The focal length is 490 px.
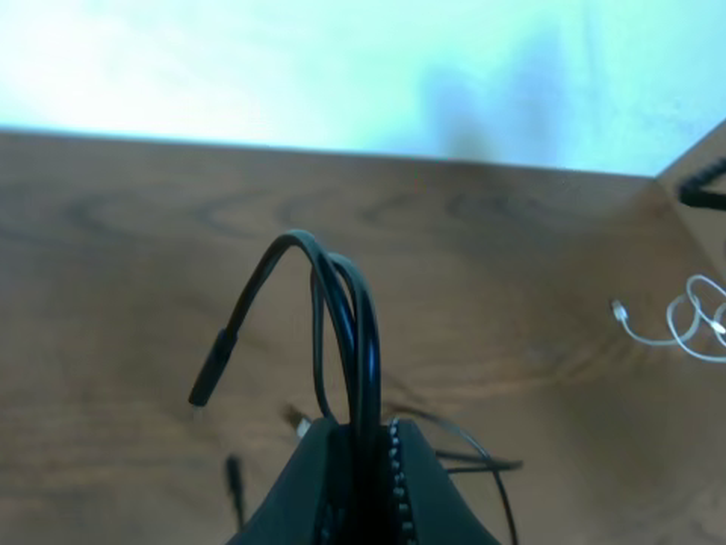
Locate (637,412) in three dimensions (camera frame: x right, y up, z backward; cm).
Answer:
(34.5, -17.6, -61.0)

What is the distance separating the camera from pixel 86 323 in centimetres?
40.9

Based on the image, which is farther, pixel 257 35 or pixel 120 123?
pixel 120 123

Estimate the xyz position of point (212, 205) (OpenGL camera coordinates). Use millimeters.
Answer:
(-159, 71, -520)

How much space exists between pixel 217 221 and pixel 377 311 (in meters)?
0.193

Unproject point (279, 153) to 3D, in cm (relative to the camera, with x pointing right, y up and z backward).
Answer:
(-10.2, 14.4, -59.8)

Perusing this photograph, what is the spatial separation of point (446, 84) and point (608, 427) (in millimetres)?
453

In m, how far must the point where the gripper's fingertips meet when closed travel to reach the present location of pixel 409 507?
0.032

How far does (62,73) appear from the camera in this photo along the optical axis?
44.1cm

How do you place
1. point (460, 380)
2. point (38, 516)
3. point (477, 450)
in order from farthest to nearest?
point (460, 380), point (477, 450), point (38, 516)

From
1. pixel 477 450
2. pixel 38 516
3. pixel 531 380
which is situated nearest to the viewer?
pixel 38 516

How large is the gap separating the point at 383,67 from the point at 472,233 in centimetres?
24.6

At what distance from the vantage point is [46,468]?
34.7 cm

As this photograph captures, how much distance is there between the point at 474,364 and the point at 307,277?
8.19 inches

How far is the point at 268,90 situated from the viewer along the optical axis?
523 millimetres

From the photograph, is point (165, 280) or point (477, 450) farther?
point (477, 450)

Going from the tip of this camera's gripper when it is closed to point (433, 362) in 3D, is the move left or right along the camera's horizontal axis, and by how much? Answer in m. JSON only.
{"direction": "right", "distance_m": 0.076}

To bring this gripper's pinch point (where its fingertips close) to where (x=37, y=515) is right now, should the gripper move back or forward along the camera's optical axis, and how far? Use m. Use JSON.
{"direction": "forward", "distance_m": 0.236}

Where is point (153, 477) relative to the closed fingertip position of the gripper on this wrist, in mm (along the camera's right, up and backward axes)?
(-158, -121, -274)

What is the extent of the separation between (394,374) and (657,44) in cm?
56.3

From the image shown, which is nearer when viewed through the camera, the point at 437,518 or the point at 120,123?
the point at 437,518

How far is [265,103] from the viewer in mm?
538

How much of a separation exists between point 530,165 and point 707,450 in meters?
0.476

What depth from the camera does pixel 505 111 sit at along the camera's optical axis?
0.669 metres

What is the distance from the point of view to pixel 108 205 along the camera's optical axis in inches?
18.59

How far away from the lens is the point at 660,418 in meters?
0.620

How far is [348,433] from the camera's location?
0.289 ft
